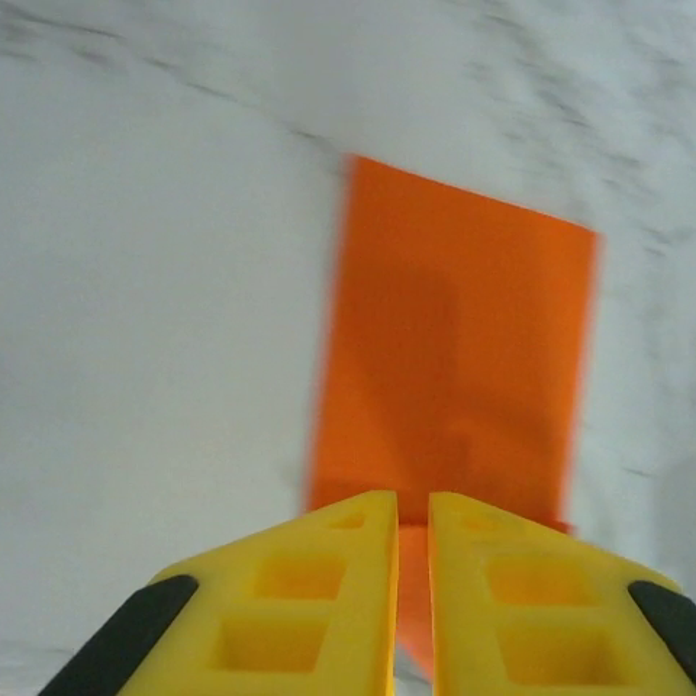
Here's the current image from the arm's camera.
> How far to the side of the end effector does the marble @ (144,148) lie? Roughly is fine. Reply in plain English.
Should be 6 cm left.
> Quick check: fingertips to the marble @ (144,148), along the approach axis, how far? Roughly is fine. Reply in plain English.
Close to 6 cm.
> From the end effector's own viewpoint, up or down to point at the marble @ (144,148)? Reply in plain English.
Shift up.
